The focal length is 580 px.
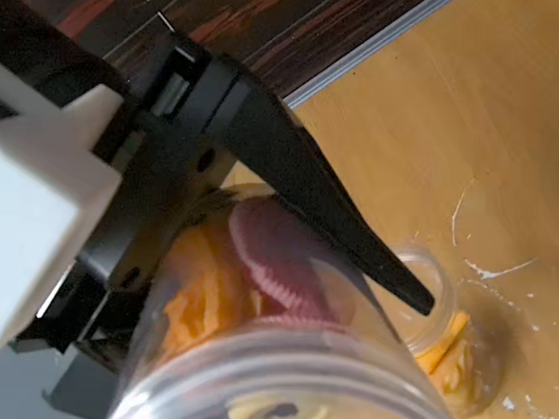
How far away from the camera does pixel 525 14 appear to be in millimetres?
587

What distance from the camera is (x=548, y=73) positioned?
0.53m

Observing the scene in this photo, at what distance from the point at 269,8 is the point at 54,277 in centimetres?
65.7

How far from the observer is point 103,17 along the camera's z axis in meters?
0.67

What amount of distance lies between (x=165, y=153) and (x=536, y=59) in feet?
1.61

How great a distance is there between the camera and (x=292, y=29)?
72.9 centimetres

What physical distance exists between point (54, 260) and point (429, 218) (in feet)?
1.51

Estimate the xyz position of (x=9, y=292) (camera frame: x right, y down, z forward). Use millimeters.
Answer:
(-41, 12, 86)

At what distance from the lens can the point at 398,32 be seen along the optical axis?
68.3 centimetres

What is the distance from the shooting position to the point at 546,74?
1.746 ft

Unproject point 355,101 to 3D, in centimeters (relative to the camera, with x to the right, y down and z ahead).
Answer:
(8.6, -11.2, 65.3)

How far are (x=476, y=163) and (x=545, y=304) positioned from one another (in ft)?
0.47

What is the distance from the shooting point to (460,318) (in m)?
0.39

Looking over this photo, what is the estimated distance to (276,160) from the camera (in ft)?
0.51

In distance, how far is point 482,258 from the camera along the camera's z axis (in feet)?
1.53

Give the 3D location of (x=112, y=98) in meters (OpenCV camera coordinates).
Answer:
(-0.047, -0.029, 0.164)
